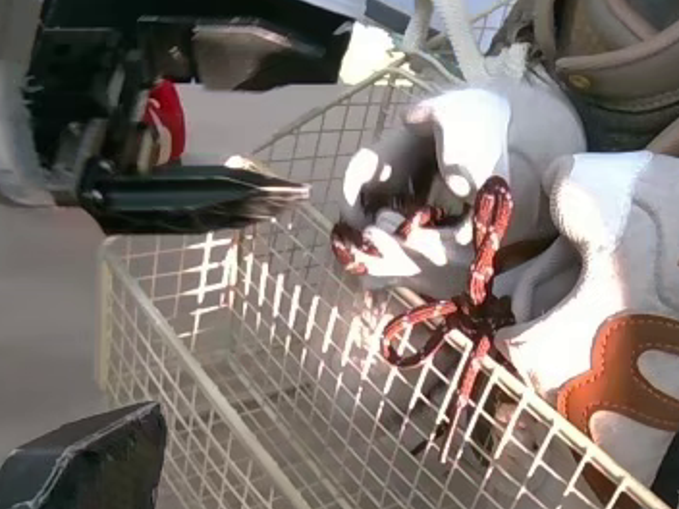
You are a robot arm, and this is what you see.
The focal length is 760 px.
<question>What's the range from the camera to the spot at pixel [598, 114]?
(1) 26.4 centimeters (2) 45.2 centimeters</question>
<answer>(1) 26.4 centimeters</answer>
<question>What's the range from the camera to the spot at pixel [539, 162]?
(1) 102.5 centimeters (2) 11.0 centimeters (3) 23.2 centimeters (4) 48.8 centimeters</question>
<answer>(3) 23.2 centimeters</answer>
<question>What's the range from the camera to the spot at pixel [521, 278]?
(1) 11.8 centimeters (2) 3.3 centimeters (3) 6.2 centimeters (4) 22.5 centimeters</question>
<answer>(4) 22.5 centimeters</answer>
